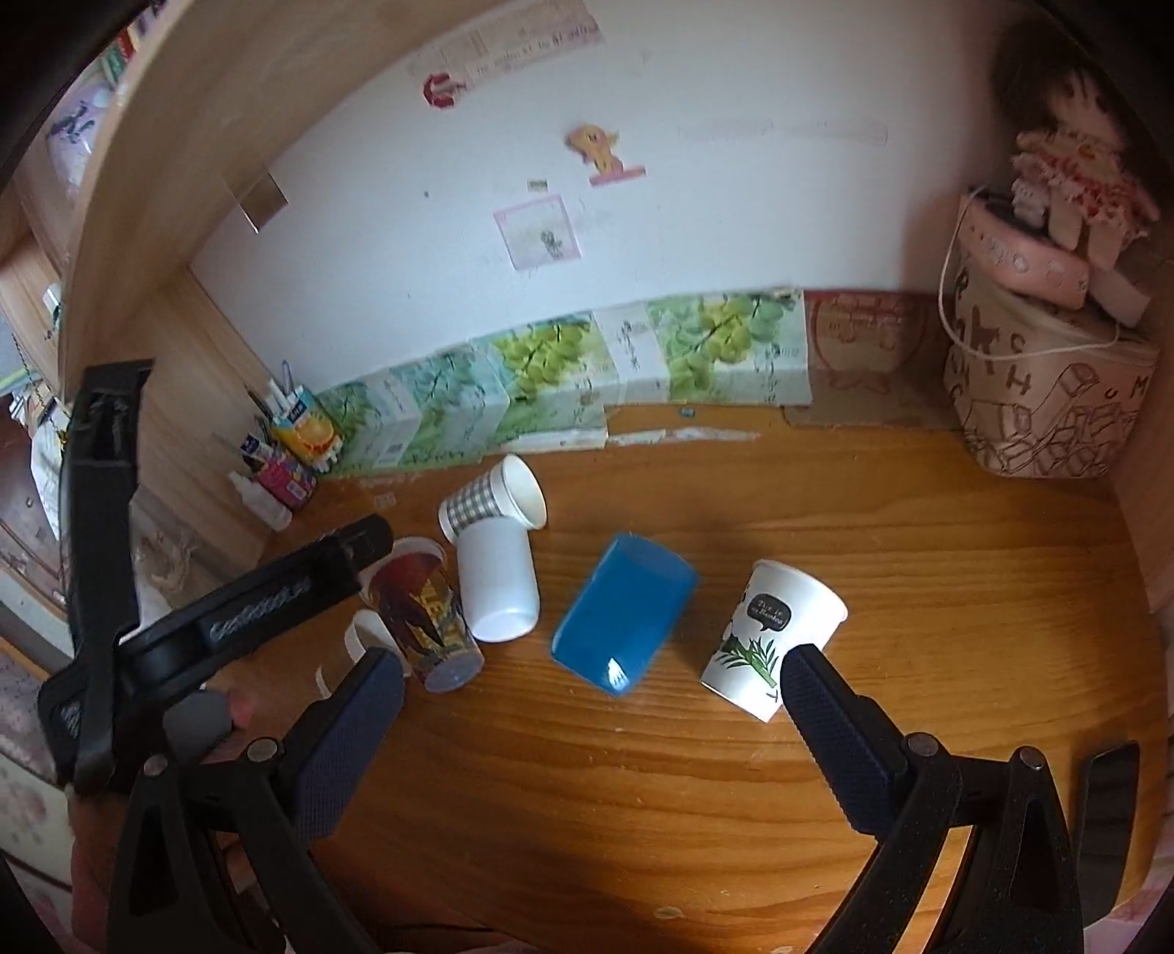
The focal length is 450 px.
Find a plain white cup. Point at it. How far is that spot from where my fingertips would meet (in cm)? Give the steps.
Where the fingertips would meet: at (598, 642), depth ~ 12.9 cm
Plain white cup: at (495, 561), depth ~ 35.3 cm
Forward = object depth - fingertip depth = 35.3 - 12.9 = 22.4 cm
Right of the fingertips ~ -8.0 cm
Down from the fingertips ~ -0.2 cm
Total distance = sqrt(forward**2 + right**2 + down**2) = sqrt(22.4**2 + (-8.0)**2 + (-0.2)**2) = 23.8 cm
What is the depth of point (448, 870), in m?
0.26
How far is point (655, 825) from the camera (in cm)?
24.5
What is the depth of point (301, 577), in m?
0.11
